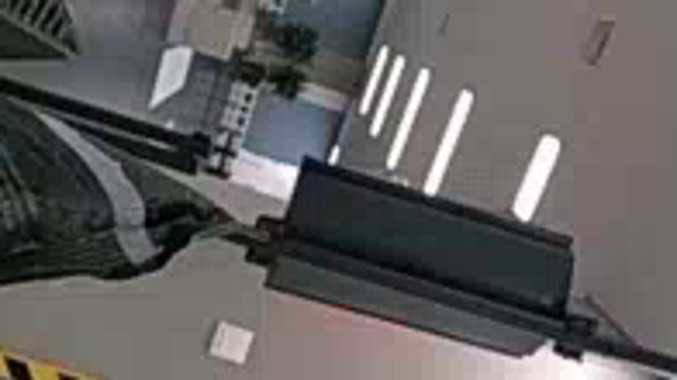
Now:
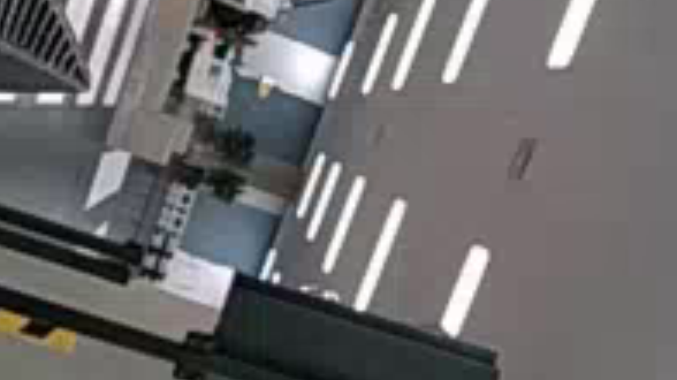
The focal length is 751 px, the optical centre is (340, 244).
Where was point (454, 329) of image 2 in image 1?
[525, 218]
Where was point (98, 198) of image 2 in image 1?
[163, 96]
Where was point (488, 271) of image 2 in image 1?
[560, 161]
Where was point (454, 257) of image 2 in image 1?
[523, 148]
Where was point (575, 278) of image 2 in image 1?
[652, 166]
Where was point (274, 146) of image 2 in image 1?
[336, 41]
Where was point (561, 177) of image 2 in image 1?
[640, 60]
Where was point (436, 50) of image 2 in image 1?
out of view
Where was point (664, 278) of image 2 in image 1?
out of view
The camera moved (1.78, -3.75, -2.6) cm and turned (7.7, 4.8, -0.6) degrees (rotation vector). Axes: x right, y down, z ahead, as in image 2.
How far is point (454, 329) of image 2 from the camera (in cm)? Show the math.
In image 1: (525, 218)
Lens distortion: small
Corrected for the turn = (525, 218) rotated by (-7.7, -4.8, 0.6) degrees = (460, 320)
Parallax in y = 320 - 329 = -9 px, too small to triangulate
Estimated depth ≈ 441.6 cm
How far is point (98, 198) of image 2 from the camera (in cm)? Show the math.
In image 1: (163, 96)
Lens distortion: small
Corrected for the turn = (163, 96) rotated by (-7.7, -4.8, 0.6) degrees = (100, 194)
Parallax in y = 194 - 198 = -4 px, too small to triangulate
Estimated depth ≈ 665.3 cm
